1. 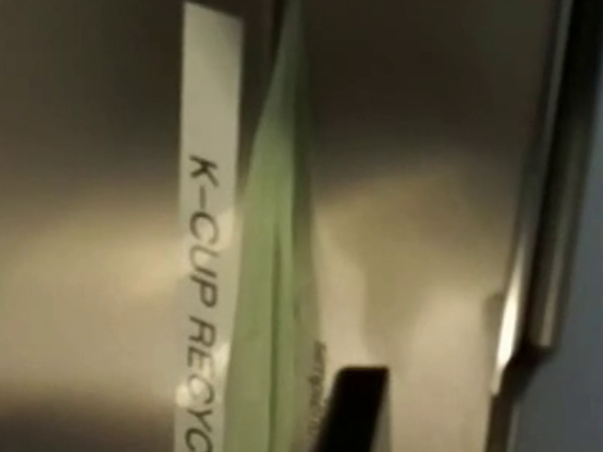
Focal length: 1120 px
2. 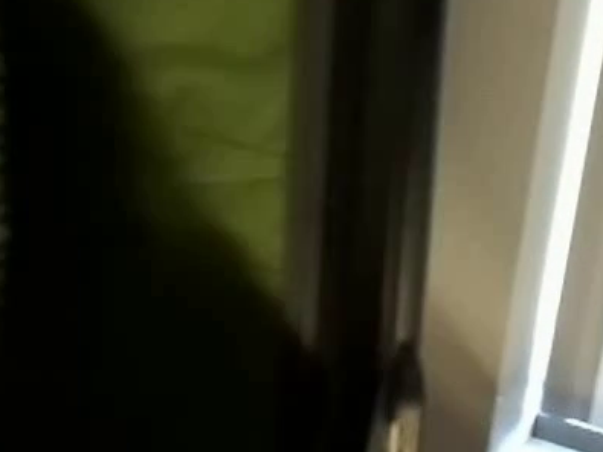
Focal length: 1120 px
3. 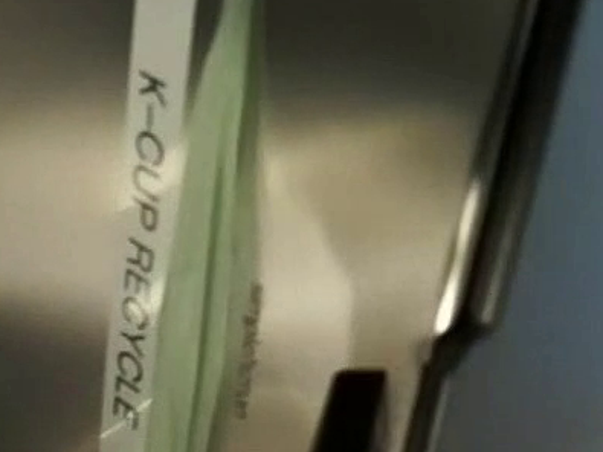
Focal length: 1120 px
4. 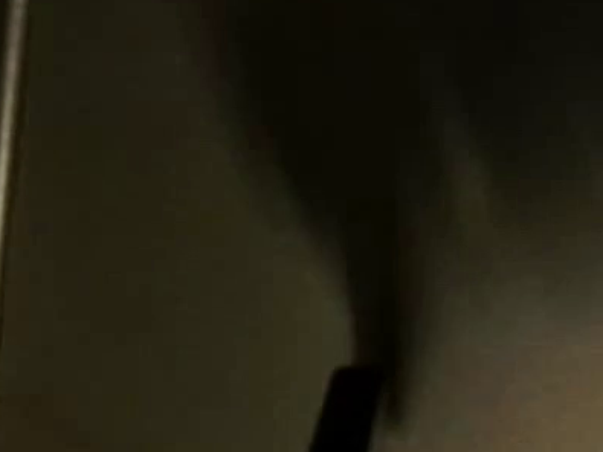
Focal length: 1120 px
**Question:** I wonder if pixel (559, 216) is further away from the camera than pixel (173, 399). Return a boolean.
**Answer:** False

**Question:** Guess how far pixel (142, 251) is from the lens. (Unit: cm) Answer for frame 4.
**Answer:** 17.2

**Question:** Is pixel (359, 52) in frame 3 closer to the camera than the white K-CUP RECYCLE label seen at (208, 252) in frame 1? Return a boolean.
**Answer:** True

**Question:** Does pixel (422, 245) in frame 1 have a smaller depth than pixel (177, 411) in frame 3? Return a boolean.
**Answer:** True

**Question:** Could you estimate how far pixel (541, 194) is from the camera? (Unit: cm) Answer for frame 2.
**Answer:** 75.3

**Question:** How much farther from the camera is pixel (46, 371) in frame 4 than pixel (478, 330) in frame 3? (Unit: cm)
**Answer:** 3.6

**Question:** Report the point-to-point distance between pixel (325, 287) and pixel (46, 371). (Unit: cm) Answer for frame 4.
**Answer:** 5.4

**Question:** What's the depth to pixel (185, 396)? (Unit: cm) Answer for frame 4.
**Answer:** 17.9

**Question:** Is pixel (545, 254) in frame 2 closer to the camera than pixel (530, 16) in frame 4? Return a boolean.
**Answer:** False

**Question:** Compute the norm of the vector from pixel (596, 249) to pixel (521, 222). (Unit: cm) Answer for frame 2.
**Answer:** 9.3

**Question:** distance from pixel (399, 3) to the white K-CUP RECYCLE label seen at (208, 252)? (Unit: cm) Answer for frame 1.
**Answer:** 6.0

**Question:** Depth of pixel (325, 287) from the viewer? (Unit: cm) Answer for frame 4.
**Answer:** 16.0

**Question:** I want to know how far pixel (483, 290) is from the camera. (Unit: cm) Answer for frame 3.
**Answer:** 15.0

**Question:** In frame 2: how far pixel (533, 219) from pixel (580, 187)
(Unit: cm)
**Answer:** 6.8

